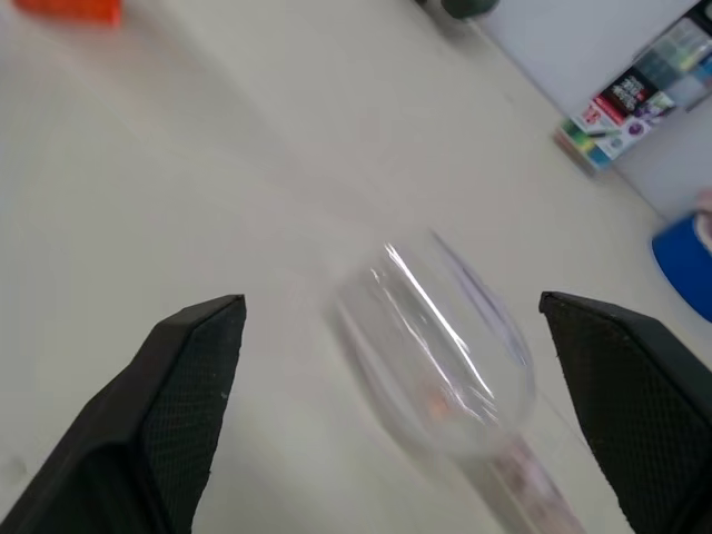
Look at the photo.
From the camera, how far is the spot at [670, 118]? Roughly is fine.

19 inches

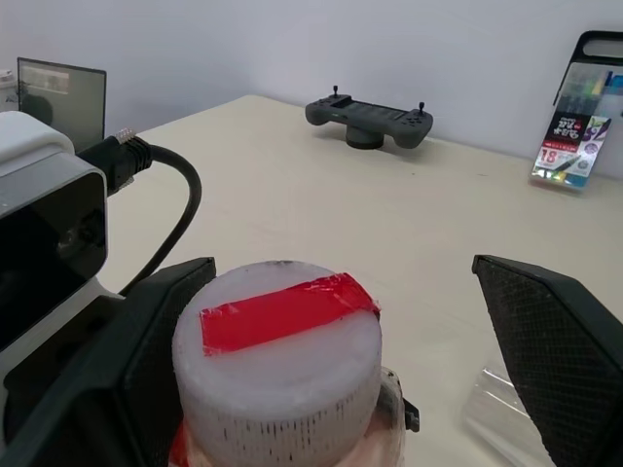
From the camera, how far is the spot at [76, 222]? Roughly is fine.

4 inches

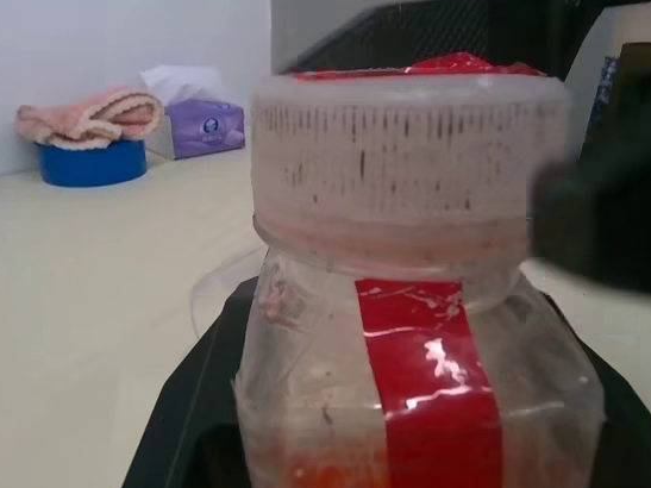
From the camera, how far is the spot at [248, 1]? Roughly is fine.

31 inches

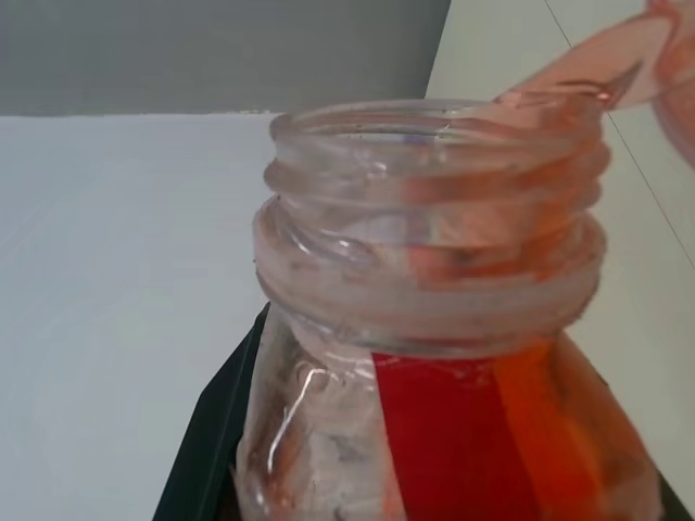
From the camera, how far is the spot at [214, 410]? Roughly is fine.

3 inches

